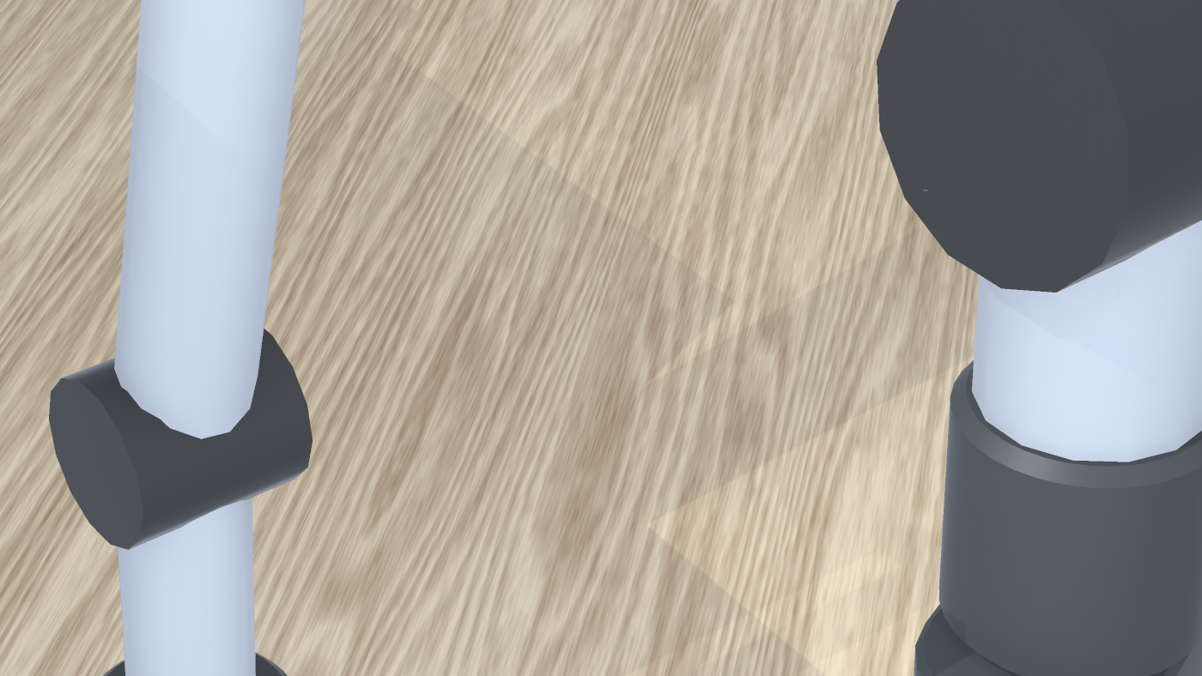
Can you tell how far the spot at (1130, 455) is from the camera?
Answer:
49.5 centimeters.
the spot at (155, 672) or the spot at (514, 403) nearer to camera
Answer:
The spot at (155, 672).
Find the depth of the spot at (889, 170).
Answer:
137.0 centimeters.
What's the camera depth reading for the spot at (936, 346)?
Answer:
123.9 centimeters.
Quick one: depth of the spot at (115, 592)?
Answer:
105.9 centimeters.
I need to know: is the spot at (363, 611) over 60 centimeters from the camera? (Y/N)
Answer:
Y.
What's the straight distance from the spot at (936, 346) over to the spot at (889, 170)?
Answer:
16.1 centimeters.
